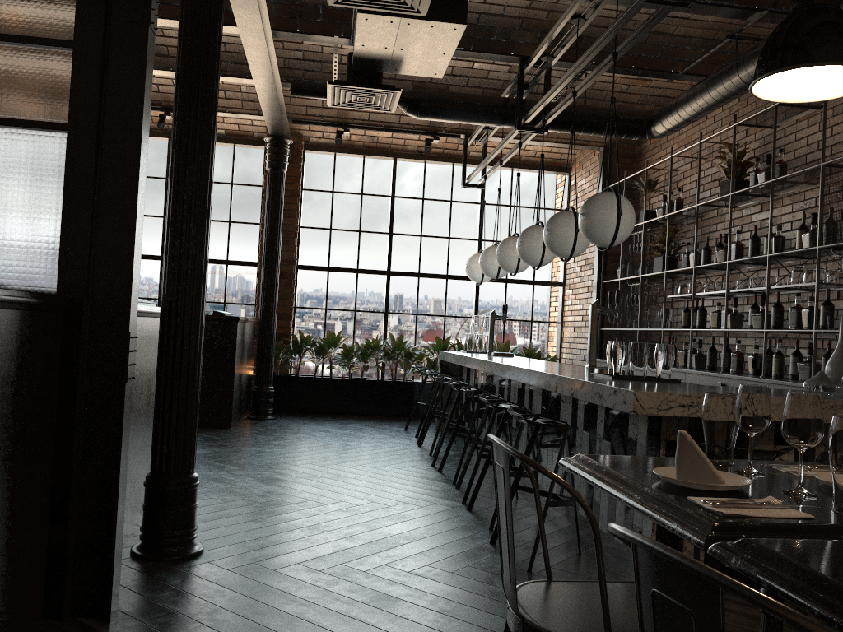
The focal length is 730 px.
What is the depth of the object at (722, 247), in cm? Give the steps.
Opposite edges: (724, 233), (724, 261)
Actual size ≈ 25.0 cm
Apparent size = 261 − 233 = 28 px
Depth = focal length × actual size ÷ apparent size = 730 × 25.0 ÷ 28 = 651.8 cm
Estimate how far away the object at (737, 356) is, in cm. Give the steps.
Opposite edges: (739, 340), (736, 374)
Actual size ≈ 29.2 cm
Apparent size = √((739 − 736)² + (374 − 340)²) = 34 px
Depth = focal length × actual size ÷ apparent size = 730 × 29.2 ÷ 34 = 626.9 cm
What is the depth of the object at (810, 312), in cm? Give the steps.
Opposite edges: (811, 294), (811, 329)
Actual size ≈ 25.1 cm
Apparent size = 329 − 294 = 35 px
Depth = focal length × actual size ÷ apparent size = 730 × 25.1 ÷ 35 = 523.5 cm
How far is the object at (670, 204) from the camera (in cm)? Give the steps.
Opposite edges: (673, 191), (667, 213)
Actual size ≈ 23.7 cm
Apparent size = √((673 − 667)² + (213 − 191)²) = 23 px
Depth = focal length × actual size ÷ apparent size = 730 × 23.7 ÷ 23 = 752.2 cm
